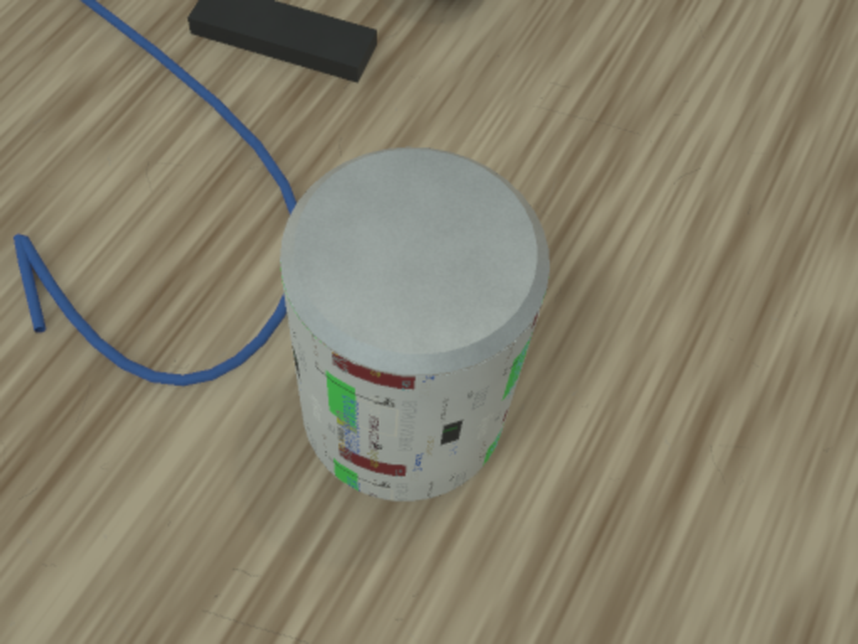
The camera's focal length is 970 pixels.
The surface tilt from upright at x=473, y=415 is 0°.
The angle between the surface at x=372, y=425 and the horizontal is 90°.
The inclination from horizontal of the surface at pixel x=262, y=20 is 0°.
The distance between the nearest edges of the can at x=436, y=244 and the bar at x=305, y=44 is 12 centimeters.
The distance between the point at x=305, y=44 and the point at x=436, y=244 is 20 centimeters.
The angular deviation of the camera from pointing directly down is 29°.
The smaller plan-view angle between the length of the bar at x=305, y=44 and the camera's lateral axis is 18°.
